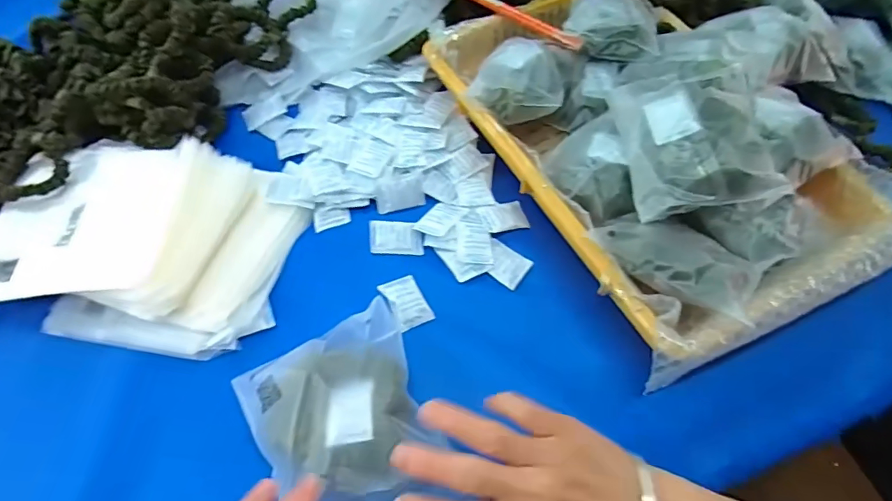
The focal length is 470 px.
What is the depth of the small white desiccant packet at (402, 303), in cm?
39.2
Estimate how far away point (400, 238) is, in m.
0.42
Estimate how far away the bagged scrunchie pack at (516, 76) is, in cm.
44.7
